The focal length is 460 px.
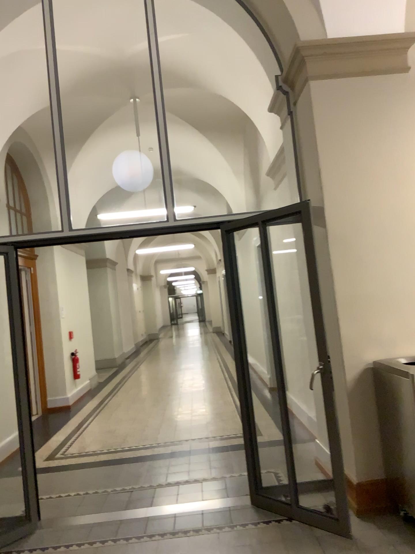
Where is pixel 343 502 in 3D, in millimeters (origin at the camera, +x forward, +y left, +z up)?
(2947, -876, -1474)

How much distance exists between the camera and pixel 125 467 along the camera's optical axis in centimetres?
439

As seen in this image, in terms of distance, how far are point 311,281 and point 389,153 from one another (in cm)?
115

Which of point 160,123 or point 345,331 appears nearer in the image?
point 345,331

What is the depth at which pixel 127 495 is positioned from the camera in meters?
3.76

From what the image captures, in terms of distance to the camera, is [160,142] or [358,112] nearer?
[358,112]

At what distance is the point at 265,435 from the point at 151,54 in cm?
363

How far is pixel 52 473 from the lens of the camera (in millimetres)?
4367

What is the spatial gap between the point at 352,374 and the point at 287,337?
1.02 meters

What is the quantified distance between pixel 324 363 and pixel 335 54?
7.07ft

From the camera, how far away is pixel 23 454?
3439mm

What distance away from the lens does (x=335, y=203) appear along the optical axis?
3240mm

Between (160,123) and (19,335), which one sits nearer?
(19,335)

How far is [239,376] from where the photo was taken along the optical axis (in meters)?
3.55

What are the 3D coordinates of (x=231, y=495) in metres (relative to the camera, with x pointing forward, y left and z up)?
(3.57, -0.19, -1.74)

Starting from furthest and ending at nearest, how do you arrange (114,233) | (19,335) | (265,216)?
(114,233), (19,335), (265,216)

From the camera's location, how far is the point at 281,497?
3.20 m

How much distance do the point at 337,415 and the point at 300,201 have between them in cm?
148

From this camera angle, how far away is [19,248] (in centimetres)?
360

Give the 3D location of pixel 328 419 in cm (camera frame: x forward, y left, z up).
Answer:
(290, -77, -93)

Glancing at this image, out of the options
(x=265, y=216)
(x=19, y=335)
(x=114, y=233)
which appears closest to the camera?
(x=265, y=216)

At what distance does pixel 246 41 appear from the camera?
4.15 meters

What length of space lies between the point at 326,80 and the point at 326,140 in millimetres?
434
